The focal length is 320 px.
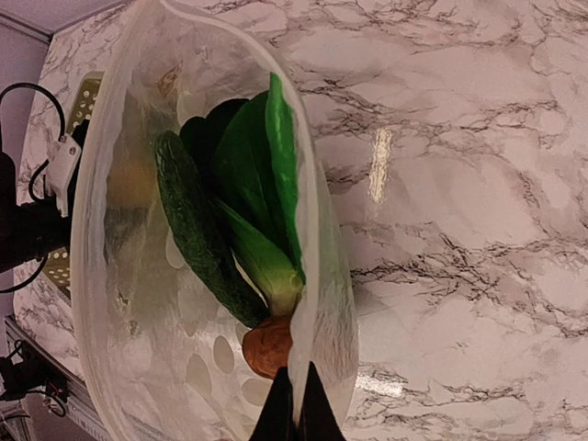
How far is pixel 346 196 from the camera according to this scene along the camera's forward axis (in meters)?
0.309

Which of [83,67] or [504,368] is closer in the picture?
[504,368]

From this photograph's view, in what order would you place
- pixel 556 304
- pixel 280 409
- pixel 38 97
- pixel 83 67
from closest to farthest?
pixel 280 409 < pixel 556 304 < pixel 83 67 < pixel 38 97

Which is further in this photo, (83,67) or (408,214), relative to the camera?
(83,67)

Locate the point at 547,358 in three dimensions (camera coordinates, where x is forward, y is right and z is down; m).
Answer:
(0.233, 0.276, 0.149)

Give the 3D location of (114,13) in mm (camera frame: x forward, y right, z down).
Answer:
(444, -320, -380)

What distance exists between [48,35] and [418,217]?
2.934 feet

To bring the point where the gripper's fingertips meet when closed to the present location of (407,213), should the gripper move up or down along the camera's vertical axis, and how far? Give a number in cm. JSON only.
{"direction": "up", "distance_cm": 5.6}

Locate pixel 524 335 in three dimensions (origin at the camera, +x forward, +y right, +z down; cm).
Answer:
(24.5, 24.2, 12.0)

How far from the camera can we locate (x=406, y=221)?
29.0 centimetres

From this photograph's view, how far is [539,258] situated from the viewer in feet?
0.799

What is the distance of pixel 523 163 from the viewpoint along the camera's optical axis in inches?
9.88

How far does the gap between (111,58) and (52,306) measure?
1.526ft

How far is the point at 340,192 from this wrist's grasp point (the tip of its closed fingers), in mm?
237

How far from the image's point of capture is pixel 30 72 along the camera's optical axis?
1.814ft

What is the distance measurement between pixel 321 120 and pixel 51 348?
2.139 ft

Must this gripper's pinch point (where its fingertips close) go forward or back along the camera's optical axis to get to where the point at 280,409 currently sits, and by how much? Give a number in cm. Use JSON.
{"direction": "back", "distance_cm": 2.5}

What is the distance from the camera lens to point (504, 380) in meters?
0.248

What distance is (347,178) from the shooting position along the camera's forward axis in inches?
12.15

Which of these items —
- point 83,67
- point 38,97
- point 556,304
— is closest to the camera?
point 556,304

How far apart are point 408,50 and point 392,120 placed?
0.085 metres

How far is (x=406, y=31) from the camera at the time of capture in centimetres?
28.9

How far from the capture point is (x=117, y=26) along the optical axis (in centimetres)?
43.8

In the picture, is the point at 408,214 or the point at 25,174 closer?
the point at 408,214

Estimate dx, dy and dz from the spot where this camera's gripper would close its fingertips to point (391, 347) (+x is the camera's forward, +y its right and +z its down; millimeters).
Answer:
(196, 105, 79)

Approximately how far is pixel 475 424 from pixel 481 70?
0.381 m

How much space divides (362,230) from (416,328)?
0.372 ft
